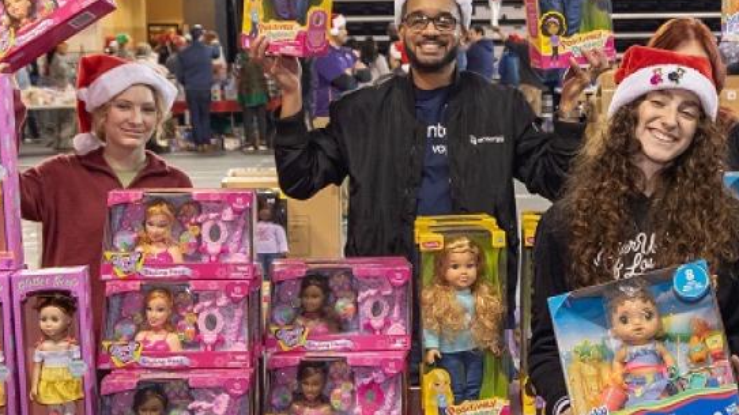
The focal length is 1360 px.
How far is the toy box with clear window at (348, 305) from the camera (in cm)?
299.2
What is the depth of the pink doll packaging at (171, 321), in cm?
283.6
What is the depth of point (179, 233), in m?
2.895
